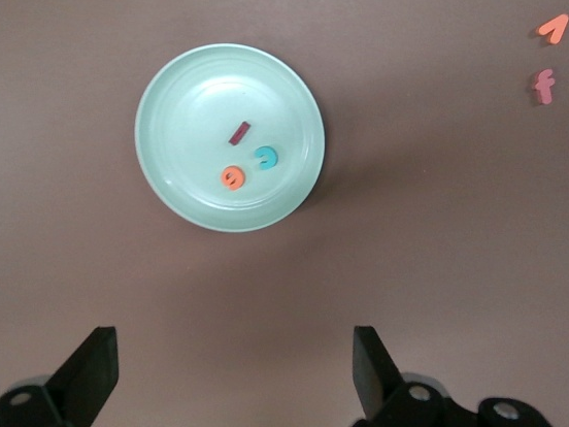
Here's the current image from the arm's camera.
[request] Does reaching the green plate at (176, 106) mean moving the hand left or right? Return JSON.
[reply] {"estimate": "left"}
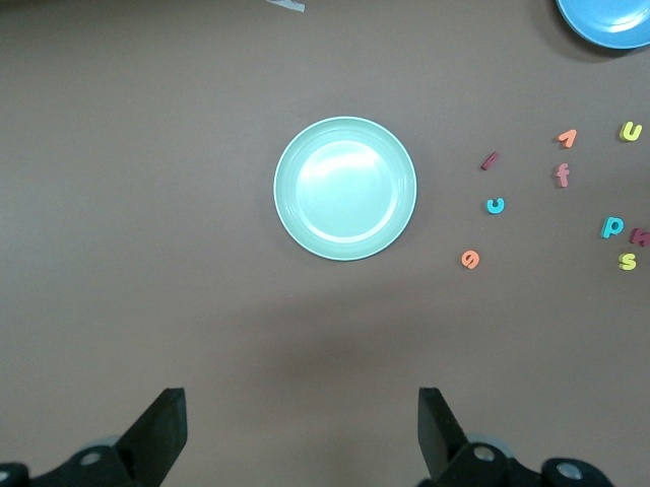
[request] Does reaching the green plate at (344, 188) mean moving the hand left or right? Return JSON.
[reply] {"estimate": "right"}
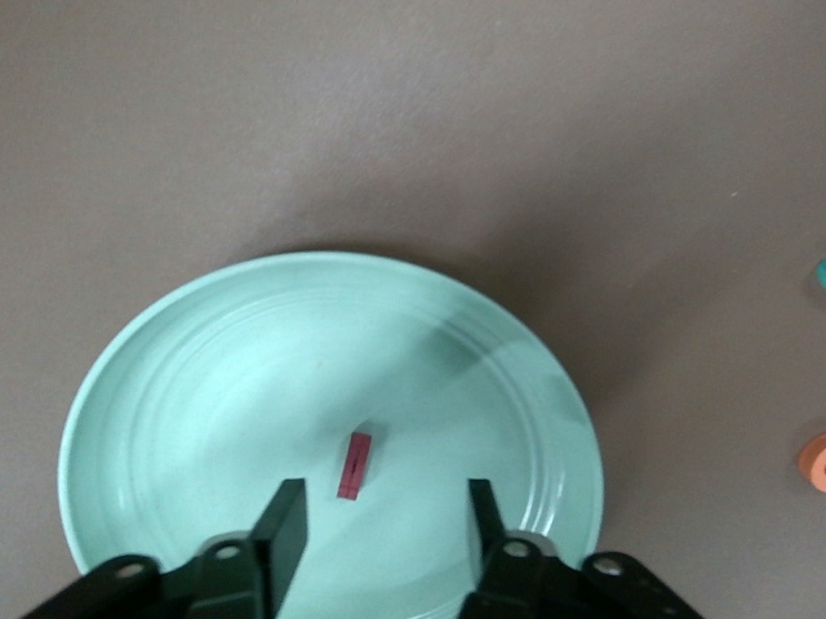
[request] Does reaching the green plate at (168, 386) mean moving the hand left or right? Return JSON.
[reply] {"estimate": "left"}
